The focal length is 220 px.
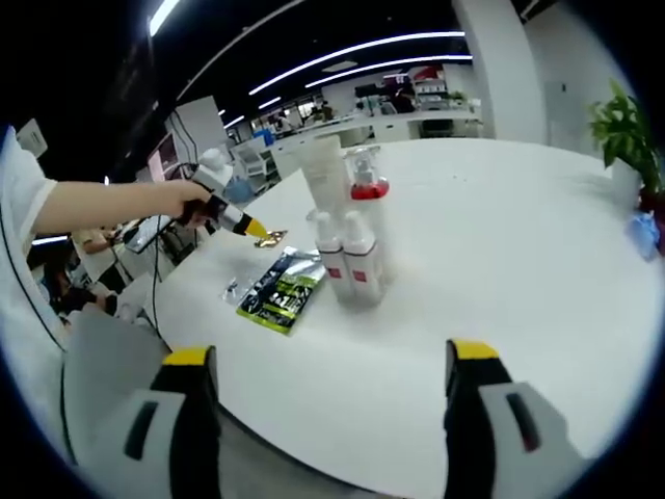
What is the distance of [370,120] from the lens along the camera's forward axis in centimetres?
244.8

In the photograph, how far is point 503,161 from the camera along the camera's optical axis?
1.617ft

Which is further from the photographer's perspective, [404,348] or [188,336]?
[188,336]

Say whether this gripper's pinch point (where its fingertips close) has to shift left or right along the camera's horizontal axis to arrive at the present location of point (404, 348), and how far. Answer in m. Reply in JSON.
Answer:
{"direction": "right", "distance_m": 0.064}

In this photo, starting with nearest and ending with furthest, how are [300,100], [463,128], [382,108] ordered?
[463,128], [382,108], [300,100]

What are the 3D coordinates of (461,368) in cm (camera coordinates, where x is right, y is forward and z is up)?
(5.7, 7.1, -5.2)

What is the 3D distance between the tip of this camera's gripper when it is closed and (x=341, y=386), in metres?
0.095

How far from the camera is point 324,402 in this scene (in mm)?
169

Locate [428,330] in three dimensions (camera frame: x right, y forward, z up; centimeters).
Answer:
(10.3, 20.2, -8.6)

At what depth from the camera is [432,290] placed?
24.1 cm

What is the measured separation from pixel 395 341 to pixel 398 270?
10.8 centimetres

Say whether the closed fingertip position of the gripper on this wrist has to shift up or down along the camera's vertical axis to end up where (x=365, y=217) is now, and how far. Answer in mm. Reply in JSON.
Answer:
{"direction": "up", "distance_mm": 84}

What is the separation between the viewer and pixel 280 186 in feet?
2.719

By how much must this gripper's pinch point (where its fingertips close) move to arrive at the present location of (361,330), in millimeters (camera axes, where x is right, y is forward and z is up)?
(23, 102, -36)

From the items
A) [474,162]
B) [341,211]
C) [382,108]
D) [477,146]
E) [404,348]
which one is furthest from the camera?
[382,108]

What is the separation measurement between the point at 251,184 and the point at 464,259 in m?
3.730

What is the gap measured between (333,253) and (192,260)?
49.7 cm

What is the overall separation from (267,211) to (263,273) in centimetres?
30.6

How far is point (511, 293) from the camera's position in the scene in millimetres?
189

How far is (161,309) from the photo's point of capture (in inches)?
14.74

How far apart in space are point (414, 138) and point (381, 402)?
8.377 ft

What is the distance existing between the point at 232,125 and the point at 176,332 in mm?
5840

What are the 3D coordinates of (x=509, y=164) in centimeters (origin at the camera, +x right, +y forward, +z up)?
(55.5, 46.6, 25.8)

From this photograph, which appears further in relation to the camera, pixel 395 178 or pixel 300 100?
pixel 300 100

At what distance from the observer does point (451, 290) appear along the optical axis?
230mm

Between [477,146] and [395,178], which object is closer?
[395,178]

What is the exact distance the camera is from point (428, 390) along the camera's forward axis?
0.493ft
